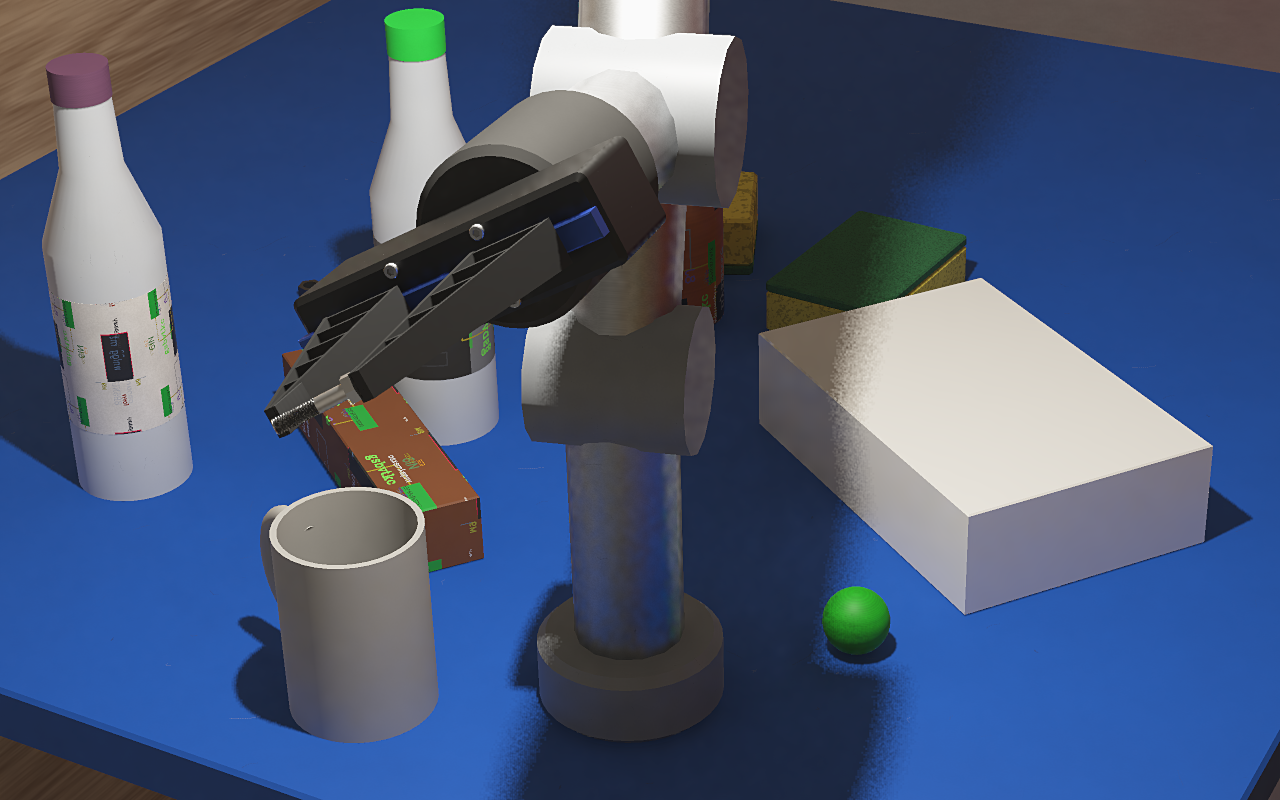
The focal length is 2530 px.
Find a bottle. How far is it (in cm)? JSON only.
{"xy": [110, 300], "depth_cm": 126.5}
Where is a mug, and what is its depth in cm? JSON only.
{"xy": [353, 612], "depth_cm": 109.8}
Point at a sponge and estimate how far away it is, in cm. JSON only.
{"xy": [864, 268], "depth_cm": 146.4}
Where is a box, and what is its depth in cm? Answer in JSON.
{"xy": [982, 443], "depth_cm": 123.6}
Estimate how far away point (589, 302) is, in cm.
105.4
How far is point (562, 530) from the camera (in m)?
1.284
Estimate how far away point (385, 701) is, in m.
1.124
